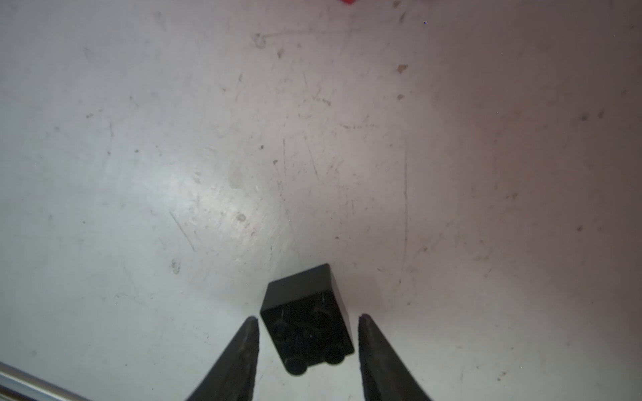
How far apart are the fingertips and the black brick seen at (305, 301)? The gap between the jaw tips and the black brick seen at (305, 301) is about 1.4 cm.
